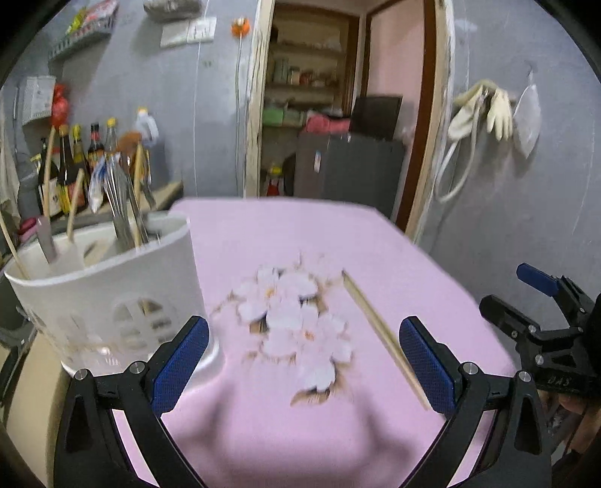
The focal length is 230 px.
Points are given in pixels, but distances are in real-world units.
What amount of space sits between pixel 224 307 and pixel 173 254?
0.452 ft

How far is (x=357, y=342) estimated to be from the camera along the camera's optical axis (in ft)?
0.70

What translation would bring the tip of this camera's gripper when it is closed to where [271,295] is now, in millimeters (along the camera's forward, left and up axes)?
(127, 34, -13)

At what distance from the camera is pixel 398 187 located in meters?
1.23

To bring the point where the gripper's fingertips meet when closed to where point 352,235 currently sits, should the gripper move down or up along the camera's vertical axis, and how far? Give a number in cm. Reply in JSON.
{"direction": "up", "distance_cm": 6.7}

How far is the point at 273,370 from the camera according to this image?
0.585 ft

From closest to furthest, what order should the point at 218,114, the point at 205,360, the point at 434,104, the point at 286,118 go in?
the point at 205,360
the point at 218,114
the point at 434,104
the point at 286,118

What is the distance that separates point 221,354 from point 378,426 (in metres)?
0.14

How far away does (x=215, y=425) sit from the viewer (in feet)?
0.42

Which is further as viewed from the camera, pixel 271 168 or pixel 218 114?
pixel 271 168

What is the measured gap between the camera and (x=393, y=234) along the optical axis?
42.3 cm

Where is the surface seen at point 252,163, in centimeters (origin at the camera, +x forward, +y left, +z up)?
(67.6, 15.4, 28.2)

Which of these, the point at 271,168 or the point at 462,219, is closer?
the point at 462,219

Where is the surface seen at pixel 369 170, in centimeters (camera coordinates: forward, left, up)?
(114.7, -36.4, 44.4)

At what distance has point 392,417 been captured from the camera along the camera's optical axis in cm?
14.2

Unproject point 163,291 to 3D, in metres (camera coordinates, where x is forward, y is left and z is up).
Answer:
(0.114, 0.079, -0.022)

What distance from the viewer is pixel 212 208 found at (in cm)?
43.7

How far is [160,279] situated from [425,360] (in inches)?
5.30

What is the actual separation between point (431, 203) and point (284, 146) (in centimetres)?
139.4

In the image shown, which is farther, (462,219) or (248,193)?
(462,219)

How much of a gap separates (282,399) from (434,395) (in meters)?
0.13

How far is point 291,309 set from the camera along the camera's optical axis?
9.51 inches

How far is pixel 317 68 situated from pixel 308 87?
0.22m

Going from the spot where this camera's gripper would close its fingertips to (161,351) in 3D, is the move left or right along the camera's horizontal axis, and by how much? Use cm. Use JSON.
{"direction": "left", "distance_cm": 5.5}

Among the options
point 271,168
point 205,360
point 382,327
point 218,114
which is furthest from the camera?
point 271,168

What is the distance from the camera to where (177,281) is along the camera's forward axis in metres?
0.12

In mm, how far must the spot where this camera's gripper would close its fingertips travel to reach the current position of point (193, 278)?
71
